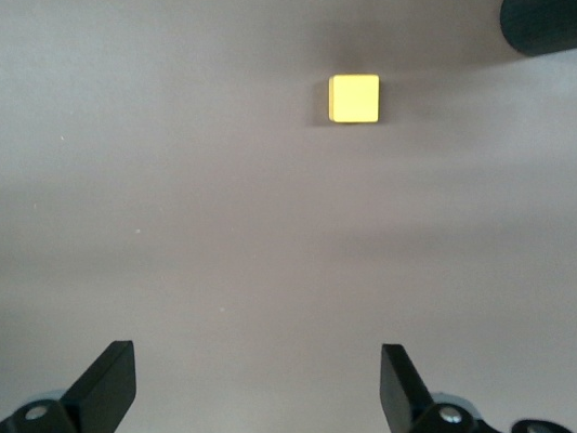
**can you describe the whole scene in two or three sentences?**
the view looks onto a mostly empty grey surface with a yellow block sitting above the middle. two black gripper fingers reach in from the bottom left and bottom right, spread wide apart and holding nothing. a dark, cylinder-like object is partly cut off at the top right corner.

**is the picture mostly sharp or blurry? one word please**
sharp

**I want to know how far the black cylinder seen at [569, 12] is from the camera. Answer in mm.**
Estimated at 368 millimetres.

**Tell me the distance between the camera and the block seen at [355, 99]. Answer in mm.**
Estimated at 451 millimetres.

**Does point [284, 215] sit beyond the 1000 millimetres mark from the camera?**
Nope

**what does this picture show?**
a small yellow block on a plain grey surface, with two black gripper fingers at the bottom and part of a dark rounded object in the top right corner.

